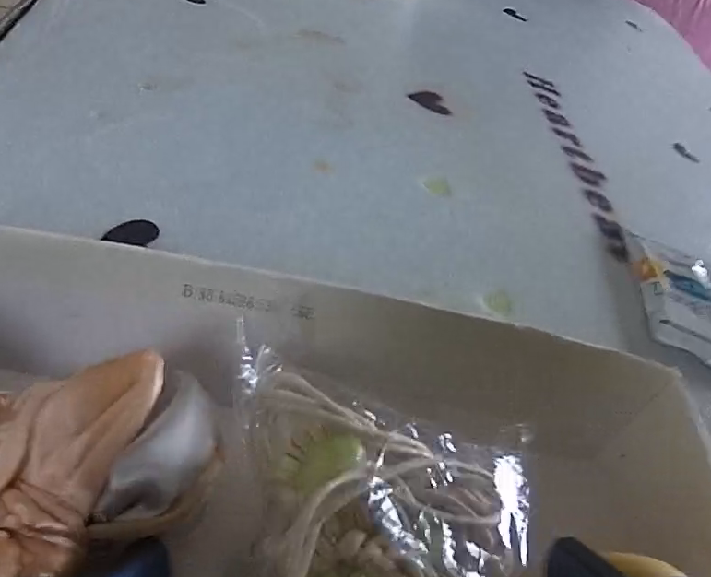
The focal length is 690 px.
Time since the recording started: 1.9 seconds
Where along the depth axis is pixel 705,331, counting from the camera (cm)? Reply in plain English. Maybe 31cm.
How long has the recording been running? 1.9 seconds
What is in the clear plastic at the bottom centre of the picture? Pale cord or string
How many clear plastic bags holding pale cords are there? There is one clear plastic bag holding pale cords.
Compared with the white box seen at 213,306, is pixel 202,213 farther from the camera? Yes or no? yes
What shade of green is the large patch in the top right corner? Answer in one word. Pink
